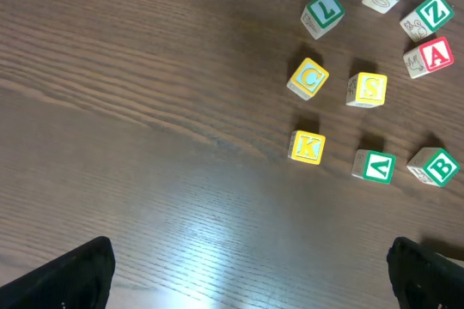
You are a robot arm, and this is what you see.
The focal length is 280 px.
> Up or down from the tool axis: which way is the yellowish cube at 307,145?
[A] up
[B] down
B
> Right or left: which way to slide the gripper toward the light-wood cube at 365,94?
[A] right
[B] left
A
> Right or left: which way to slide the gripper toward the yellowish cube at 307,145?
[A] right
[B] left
A
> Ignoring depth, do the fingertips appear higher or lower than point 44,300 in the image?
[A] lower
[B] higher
B
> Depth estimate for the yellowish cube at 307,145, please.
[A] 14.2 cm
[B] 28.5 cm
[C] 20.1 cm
B
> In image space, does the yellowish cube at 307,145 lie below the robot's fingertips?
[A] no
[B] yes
A
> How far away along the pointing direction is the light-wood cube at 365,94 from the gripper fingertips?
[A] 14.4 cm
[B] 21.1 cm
B
